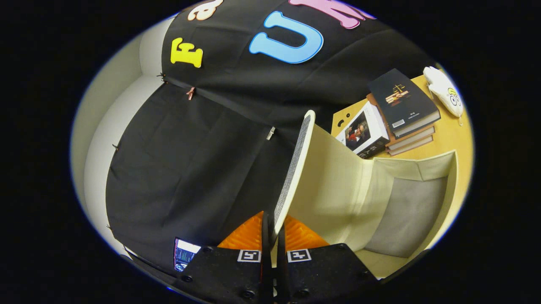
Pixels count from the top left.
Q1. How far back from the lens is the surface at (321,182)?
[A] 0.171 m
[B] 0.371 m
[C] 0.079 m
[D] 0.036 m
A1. A

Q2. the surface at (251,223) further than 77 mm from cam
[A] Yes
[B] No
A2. A

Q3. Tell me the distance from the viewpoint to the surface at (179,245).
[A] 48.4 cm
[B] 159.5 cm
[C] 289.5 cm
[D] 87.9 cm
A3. A

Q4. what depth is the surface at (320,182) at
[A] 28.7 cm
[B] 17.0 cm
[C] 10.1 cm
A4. B

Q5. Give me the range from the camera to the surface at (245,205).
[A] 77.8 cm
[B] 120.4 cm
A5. A

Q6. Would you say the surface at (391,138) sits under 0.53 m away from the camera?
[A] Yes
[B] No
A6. A

